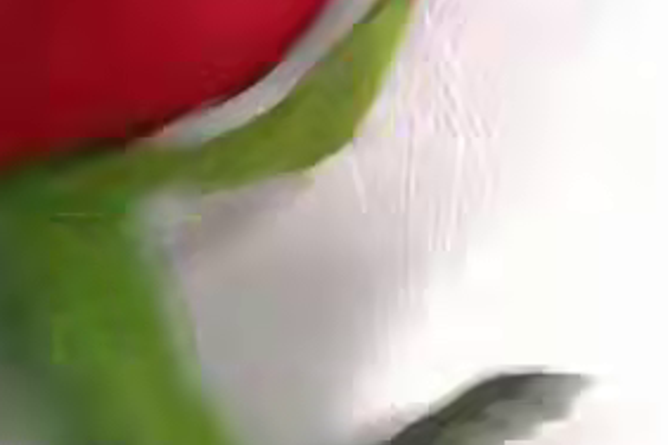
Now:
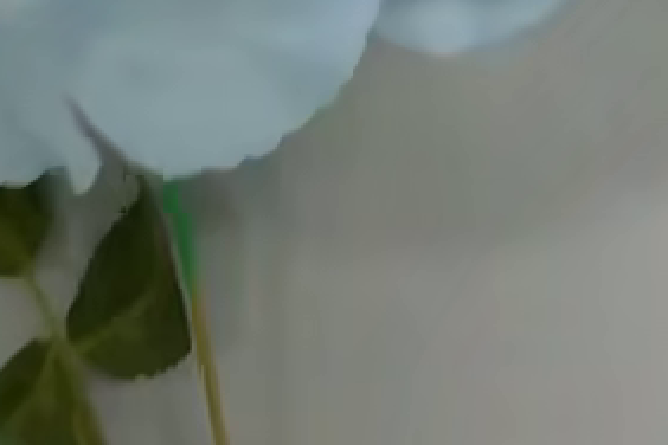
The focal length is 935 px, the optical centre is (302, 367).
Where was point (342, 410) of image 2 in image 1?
out of view
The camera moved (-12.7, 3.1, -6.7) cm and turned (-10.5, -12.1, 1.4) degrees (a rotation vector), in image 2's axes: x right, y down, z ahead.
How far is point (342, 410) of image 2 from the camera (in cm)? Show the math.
In image 1: out of view, so can't triangulate
Depth by eye ~ 20.7 cm
